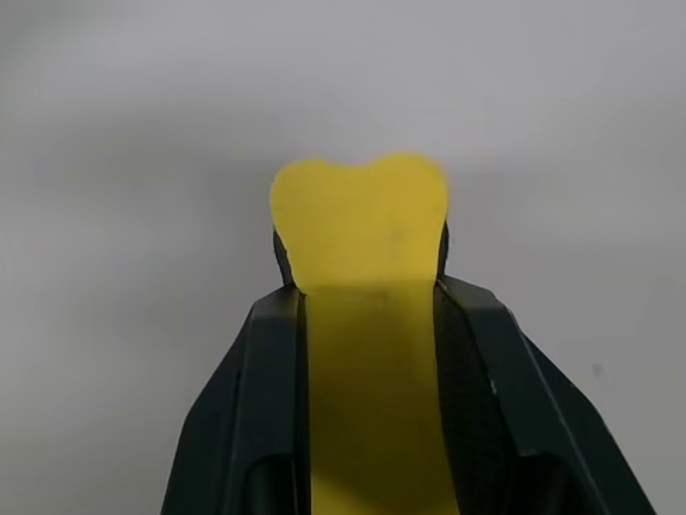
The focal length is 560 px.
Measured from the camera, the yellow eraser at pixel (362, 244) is 9.2 cm away.
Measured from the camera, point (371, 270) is 9.0 cm away.
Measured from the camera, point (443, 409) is 8.8 cm away.
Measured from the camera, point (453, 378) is 8.3 cm away.
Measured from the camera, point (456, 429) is 8.1 cm away.
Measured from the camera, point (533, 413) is 6.5 cm away.
